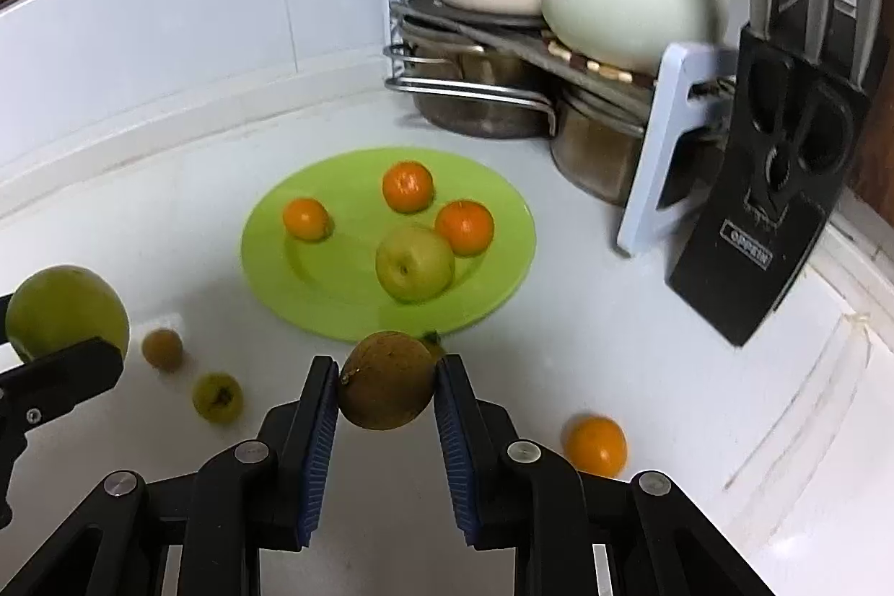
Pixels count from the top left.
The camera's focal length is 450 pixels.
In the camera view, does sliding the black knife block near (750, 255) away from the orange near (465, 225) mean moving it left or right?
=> Right
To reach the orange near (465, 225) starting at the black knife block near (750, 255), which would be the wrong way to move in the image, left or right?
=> Right
